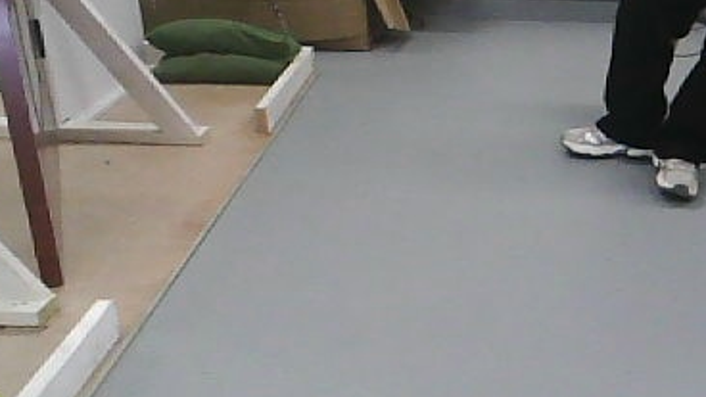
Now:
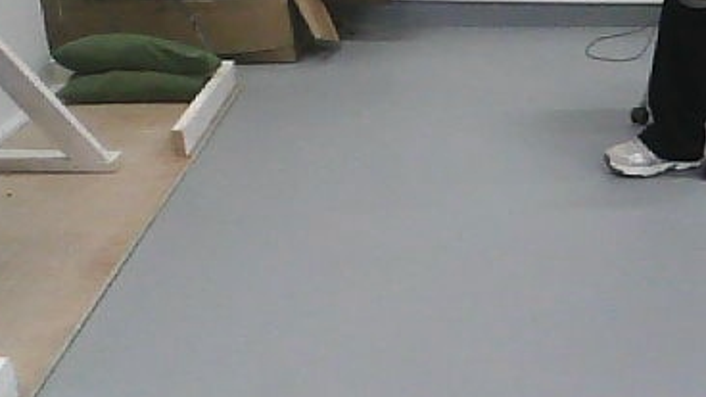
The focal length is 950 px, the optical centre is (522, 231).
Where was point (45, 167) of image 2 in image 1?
[139, 139]
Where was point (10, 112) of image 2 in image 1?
[110, 87]
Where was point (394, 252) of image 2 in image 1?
[458, 226]
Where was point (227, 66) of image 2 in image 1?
[306, 51]
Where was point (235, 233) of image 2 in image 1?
[311, 203]
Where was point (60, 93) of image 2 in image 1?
[154, 71]
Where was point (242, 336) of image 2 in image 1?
[318, 295]
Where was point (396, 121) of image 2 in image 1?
[463, 107]
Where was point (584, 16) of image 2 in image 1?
hidden
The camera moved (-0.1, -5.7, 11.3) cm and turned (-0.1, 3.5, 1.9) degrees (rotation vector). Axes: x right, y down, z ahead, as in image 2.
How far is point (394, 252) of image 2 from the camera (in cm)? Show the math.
Same point in image 1: (458, 226)
Lens distortion: small
Without the rotation = (458, 226) rotated by (0.1, -3.5, -1.9) degrees = (399, 227)
Shift in y = 227 - 252 = -25 px
Pixels from centre = 227 - 231 = -4 px
Depth = (focal length * move down - pixels from centre * move ahead) / shift = (950 * (-5.7) - (-4) * 11.3) / (-25) = (-5415 - (-45.2)) / (-25) = -5369.8 / (-25) = 214.8 cm
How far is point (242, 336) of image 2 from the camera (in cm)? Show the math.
Same point in image 1: (318, 295)
Lens distortion: small
Without the rotation = (318, 295) rotated by (0.1, -3.5, -1.9) degrees = (259, 302)
Shift in y = 302 - 336 = -34 px
Pixels from centre = 302 - 231 = 71 px
Depth = (focal length * move down - pixels from centre * move ahead) / shift = (950 * (-5.7) - 71 * 11.3) / (-34) = (-5415 - 802.3) / (-34) = -6217.3 / (-34) = 182.9 cm
